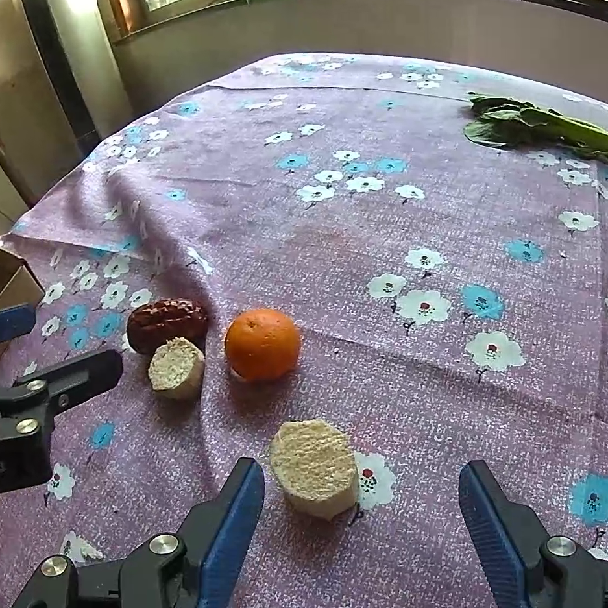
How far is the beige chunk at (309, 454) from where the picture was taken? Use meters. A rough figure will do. 0.14 m
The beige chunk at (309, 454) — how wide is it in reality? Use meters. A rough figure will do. 0.03 m
